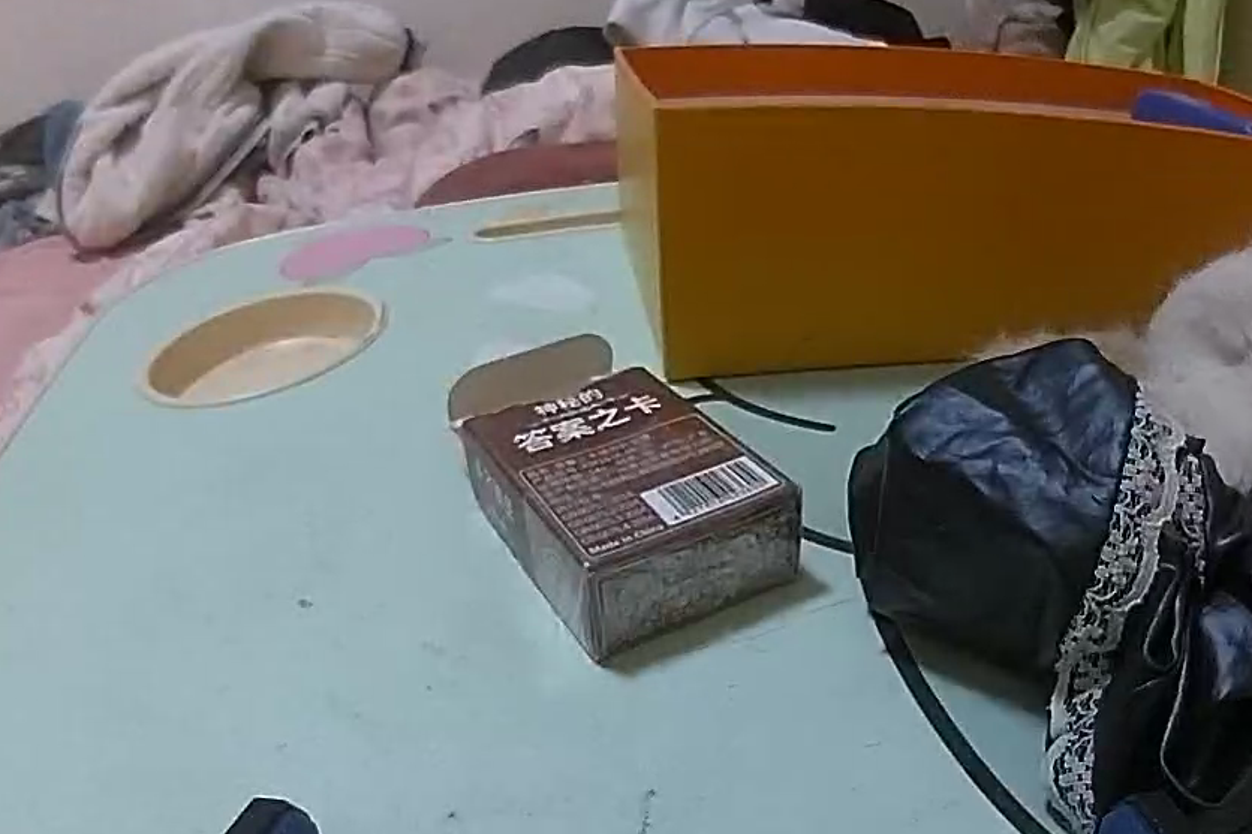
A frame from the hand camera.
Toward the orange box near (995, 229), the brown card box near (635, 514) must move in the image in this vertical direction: up.
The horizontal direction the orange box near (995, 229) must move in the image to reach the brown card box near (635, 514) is left.
